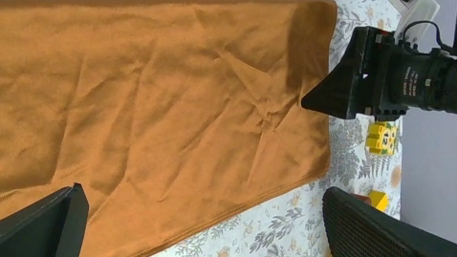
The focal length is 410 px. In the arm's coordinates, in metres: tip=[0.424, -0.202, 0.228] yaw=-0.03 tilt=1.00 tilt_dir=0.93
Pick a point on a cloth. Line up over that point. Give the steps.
Cloth: at (153, 115)
Where the gripper would land: (15, 139)
Offset right in the picture ≈ 0.123 m
Offset up in the picture ≈ 0.014 m
Picture right, in the arm's axes = (cos(yaw), sin(yaw)) = (cos(-0.03), sin(-0.03)) = (1.000, -0.030)
Picture up, in the arm's axes = (-sin(yaw), cos(yaw)) = (0.030, 1.000)
Move = offset right * picture right + offset up * picture up = 0.123 * (1.000, -0.030) + 0.014 * (0.030, 1.000) = (0.123, 0.010) m
Target = tip + move = (0.424, -0.202) + (0.123, 0.010) = (0.547, -0.192) m
Distance to move = sqrt(0.123^2 + 0.010^2) = 0.123 m
Already lined up (within 0.02 m)? 0.123 >= 0.02, so no
